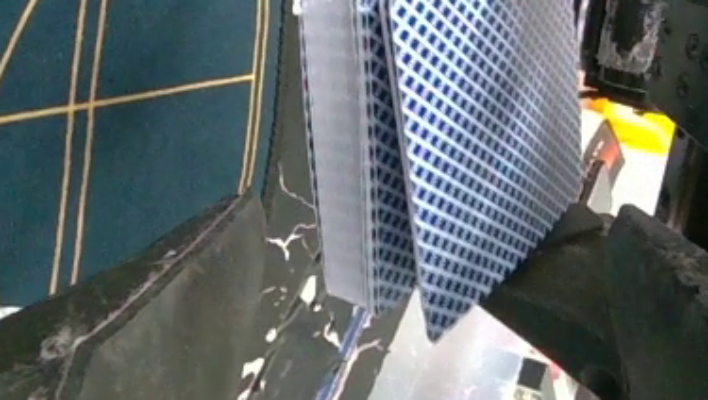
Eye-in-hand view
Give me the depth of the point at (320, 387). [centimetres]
42.6
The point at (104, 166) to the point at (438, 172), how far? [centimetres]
12.5
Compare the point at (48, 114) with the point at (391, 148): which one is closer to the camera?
point at (391, 148)
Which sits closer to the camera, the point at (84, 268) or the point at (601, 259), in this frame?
point at (601, 259)
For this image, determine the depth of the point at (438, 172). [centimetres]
15.0
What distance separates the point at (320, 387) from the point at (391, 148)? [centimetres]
29.8
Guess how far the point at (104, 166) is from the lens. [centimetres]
24.0
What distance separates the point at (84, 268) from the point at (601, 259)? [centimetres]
14.5
